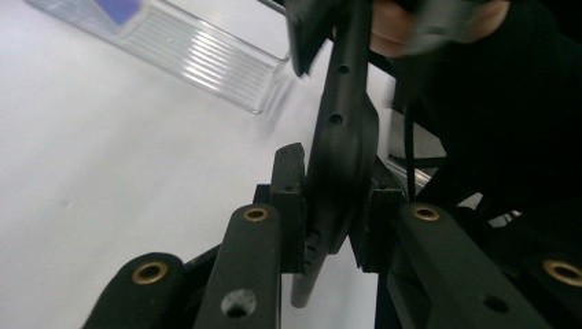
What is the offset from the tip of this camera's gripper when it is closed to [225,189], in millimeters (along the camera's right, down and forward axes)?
(-65, 15, 140)

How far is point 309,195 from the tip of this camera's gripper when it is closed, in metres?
0.03

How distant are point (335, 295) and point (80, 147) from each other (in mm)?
229

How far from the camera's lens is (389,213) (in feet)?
0.26

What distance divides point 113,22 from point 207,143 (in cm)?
17.1

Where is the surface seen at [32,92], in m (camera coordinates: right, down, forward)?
(-0.202, -0.056, 0.232)

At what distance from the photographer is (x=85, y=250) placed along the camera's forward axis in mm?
188

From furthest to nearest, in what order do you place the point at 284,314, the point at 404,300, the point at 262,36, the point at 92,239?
the point at 262,36 > the point at 284,314 > the point at 92,239 > the point at 404,300

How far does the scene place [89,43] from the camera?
28.0 cm

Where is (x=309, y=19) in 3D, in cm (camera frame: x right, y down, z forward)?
(0.6, -4.4, 9.1)

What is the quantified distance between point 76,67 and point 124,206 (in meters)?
0.14

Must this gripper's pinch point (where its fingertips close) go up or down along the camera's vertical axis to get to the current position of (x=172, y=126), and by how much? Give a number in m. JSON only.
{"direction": "up", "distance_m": 0.040}

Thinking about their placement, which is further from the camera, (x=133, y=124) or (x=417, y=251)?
(x=133, y=124)

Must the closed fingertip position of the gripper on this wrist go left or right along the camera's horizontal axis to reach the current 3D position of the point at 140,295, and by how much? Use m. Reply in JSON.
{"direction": "left", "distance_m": 0.037}

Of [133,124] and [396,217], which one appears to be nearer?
[396,217]

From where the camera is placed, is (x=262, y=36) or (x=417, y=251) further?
(x=262, y=36)

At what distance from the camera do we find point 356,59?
0.303 feet

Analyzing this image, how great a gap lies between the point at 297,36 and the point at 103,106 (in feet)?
0.75

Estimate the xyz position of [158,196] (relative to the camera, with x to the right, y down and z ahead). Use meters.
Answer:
(-0.100, 0.025, 0.226)

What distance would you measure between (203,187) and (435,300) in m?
0.22

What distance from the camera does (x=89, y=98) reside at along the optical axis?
249 millimetres

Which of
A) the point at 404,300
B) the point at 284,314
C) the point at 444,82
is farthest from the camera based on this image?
the point at 444,82

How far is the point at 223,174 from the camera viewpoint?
259mm

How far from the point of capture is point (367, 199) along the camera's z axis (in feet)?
0.27

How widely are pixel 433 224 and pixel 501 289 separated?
0.02 m

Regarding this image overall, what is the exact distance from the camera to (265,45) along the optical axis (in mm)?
389

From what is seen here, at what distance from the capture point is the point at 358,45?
3.74 inches
